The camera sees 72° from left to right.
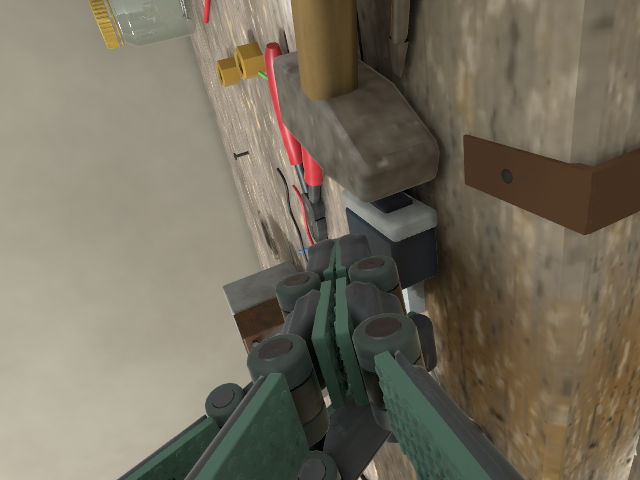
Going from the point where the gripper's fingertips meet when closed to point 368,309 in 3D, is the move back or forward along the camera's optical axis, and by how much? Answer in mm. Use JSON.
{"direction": "back", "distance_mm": 47}

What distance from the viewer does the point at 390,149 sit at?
156 millimetres

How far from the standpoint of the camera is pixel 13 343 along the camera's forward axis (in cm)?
72.3

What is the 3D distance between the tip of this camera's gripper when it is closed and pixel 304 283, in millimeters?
28

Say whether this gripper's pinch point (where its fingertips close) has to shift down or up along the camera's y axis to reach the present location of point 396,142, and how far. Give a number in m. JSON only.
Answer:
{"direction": "up", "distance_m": 0.051}

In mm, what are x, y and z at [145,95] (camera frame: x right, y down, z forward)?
(-261, -216, 656)

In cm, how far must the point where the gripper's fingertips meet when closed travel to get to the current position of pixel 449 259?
4.9

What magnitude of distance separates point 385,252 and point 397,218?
1.7 cm

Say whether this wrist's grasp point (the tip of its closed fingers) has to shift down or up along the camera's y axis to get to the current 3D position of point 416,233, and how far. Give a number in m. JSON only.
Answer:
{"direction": "up", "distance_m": 0.019}

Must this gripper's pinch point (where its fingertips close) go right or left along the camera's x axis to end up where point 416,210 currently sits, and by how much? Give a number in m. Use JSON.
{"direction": "right", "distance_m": 0.031}

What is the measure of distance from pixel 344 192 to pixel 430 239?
49mm

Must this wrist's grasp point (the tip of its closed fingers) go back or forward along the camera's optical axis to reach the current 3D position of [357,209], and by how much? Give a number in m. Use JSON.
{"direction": "forward", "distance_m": 0.032}

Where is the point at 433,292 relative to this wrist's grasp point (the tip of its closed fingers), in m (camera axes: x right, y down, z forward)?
(0.045, 0.009, 0.040)

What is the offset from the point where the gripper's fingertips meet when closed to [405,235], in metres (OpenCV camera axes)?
(0.026, -0.018, 0.008)

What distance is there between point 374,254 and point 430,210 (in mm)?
35

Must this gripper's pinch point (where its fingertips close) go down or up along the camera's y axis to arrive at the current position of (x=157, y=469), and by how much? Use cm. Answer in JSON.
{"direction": "down", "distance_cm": 6.5}

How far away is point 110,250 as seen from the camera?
0.725 m

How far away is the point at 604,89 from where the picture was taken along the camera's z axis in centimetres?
10.2

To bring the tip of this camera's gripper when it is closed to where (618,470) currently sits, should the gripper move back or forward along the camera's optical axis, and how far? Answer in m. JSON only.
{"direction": "forward", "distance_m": 0.026}

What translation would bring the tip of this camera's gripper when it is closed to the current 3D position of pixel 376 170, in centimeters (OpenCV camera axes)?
(1.1, -4.1, -1.6)
